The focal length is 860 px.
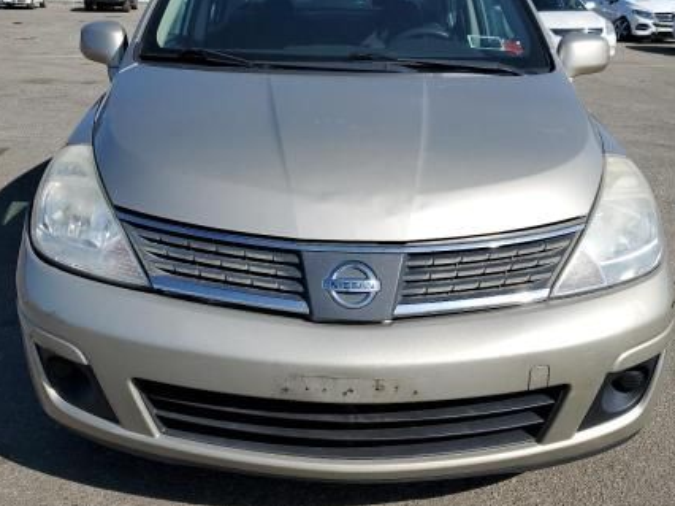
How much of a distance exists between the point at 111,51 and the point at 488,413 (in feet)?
7.67

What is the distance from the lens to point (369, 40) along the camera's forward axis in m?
3.34

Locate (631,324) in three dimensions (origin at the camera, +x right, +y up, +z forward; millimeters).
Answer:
(775, -187, 2280)

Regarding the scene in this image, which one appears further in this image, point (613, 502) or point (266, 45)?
point (266, 45)

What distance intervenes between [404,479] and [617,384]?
642 millimetres

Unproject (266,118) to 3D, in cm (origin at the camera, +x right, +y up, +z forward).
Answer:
(-21, 41, 257)

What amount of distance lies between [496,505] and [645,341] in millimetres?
650

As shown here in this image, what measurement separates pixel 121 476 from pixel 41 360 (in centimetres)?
48

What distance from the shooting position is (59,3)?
135 ft

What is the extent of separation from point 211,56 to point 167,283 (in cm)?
127

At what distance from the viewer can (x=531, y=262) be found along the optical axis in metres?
2.24

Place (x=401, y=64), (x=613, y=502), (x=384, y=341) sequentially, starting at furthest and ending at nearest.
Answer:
(x=401, y=64) → (x=613, y=502) → (x=384, y=341)

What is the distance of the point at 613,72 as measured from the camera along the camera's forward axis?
15060mm

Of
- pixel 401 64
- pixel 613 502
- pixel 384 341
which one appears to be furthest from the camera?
pixel 401 64

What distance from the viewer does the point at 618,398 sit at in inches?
92.9

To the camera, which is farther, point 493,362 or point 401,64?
point 401,64

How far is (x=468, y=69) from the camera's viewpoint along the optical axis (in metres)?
3.13

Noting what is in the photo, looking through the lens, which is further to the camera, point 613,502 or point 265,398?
point 613,502

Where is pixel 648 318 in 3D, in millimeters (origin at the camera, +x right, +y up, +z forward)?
(836, -174, 2324)

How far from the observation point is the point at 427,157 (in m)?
2.38

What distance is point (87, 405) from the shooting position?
228cm

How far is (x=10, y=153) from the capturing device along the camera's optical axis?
6.92 m

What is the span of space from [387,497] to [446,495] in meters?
0.18
